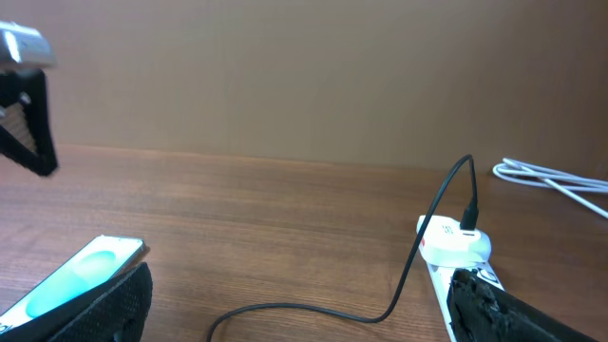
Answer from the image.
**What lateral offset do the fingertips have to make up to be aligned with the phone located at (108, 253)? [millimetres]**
The sideways correction needed to align the end effector with the phone located at (108, 253) is 230 mm to the left.

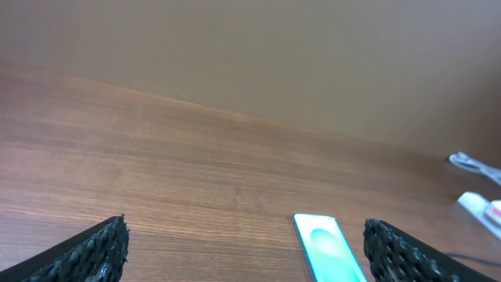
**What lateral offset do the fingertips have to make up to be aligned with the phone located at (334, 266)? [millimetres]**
The sideways correction needed to align the end effector with the phone located at (334, 266) is 103 mm to the right.

